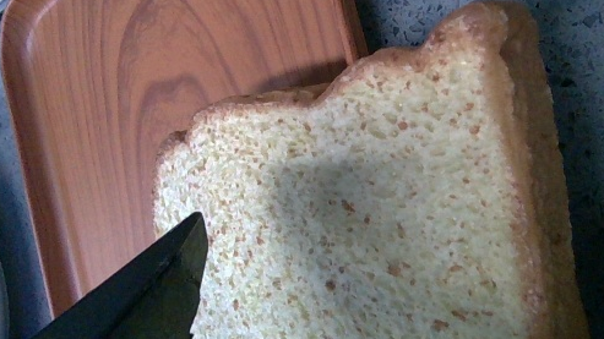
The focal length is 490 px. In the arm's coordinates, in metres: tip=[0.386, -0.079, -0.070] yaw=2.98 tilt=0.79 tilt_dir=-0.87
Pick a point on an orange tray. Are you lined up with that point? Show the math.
Orange tray: pixel (161, 38)
Where the gripper would land, going straight down: (395, 225)
Offset right in the picture ≈ -0.117 m
Offset up in the picture ≈ 0.047 m
Picture right, in the arm's axes = (cos(yaw), sin(yaw)) = (cos(2.98), sin(2.98)) = (-0.987, 0.161)
Picture up, in the arm's axes = (-sin(yaw), cos(yaw)) = (-0.161, -0.987)
Move = offset right × picture right + offset up × picture up = -0.117 × (-0.987, 0.161) + 0.047 × (-0.161, -0.987) = (0.108, -0.065) m
Target = tip + move = (0.386, -0.079) + (0.108, -0.065) = (0.494, -0.144) m
Distance to move = √(0.108² + (-0.065)²) = 0.126 m
Lined up (within 0.02 m)? 0.126 ≥ 0.02, so no
